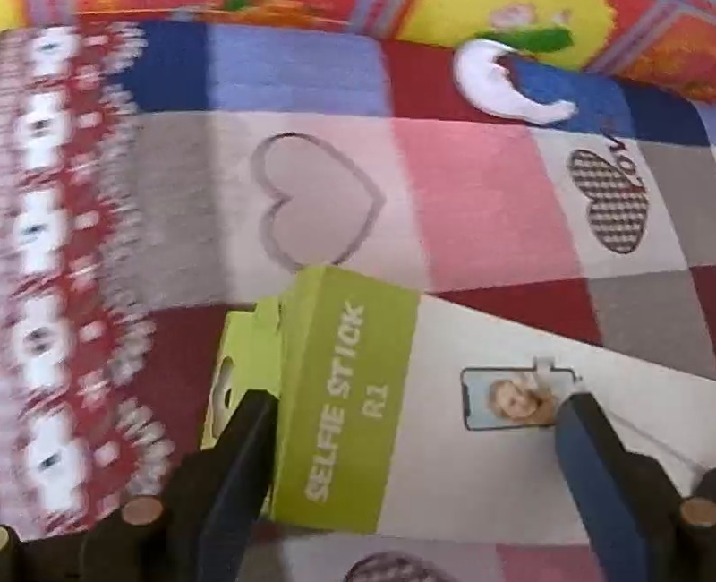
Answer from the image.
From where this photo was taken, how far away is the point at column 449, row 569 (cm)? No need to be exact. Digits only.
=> 17
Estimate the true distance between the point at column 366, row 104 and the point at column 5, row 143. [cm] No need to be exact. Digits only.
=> 15
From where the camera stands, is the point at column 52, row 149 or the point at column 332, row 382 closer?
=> point at column 332, row 382
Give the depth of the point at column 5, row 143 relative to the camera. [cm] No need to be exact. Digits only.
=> 17
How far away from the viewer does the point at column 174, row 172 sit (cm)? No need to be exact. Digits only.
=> 19
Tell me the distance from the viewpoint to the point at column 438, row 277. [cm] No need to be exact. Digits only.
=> 21
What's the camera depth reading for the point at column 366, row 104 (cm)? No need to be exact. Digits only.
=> 22
